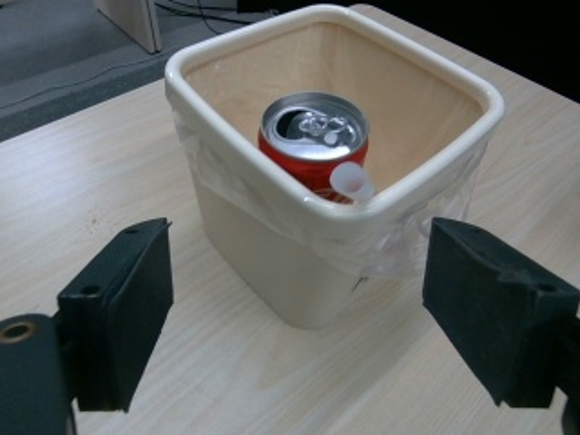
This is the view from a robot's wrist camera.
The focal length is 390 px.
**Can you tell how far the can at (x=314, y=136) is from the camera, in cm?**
19

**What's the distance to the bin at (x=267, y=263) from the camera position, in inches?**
10

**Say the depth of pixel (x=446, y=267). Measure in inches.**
4

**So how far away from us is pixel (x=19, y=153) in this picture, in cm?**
38

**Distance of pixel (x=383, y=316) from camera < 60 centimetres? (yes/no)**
yes

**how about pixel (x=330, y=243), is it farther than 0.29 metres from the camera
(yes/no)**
no

